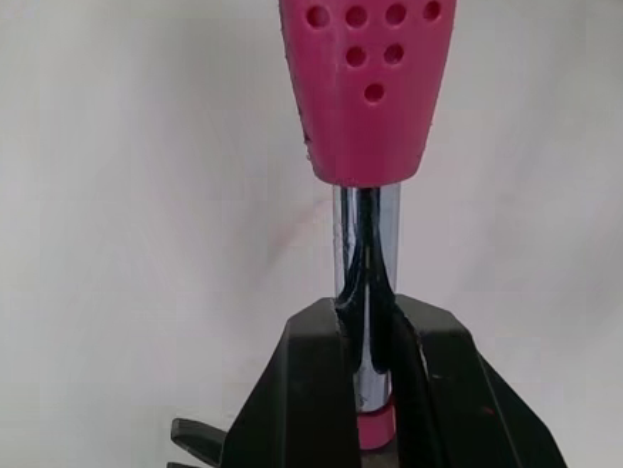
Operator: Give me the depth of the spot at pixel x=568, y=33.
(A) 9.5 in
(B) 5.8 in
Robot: B
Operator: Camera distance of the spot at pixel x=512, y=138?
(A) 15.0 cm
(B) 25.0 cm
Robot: A
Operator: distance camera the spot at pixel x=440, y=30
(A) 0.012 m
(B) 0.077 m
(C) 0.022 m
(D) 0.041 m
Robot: B
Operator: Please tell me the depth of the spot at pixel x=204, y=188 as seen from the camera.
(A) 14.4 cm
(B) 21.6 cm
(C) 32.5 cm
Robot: A
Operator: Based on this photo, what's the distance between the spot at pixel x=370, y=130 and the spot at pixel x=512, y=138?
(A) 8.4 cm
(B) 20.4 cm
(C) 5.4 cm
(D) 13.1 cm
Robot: A
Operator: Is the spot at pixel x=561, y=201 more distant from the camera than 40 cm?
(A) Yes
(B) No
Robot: B
